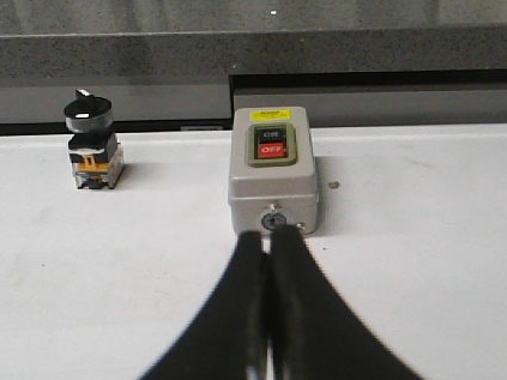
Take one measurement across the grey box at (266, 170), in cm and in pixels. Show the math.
Physical span ≈ 5.8 cm
Opposite edges: (229, 172), (317, 169)
Apparent span = √((317 − 229)² + (172 − 169)²) = 88 px
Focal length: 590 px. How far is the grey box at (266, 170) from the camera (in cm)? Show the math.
Depth = focal length × physical span / apparent span = 590 × 5.8 / 88 = 38.9 cm
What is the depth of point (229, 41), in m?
0.498
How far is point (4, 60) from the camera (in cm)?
50.5
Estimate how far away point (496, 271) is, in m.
0.369
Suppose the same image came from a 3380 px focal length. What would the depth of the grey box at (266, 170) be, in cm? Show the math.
Depth = focal length × physical span / apparent span = 3380 × 5.8 / 88 = 222.8 cm
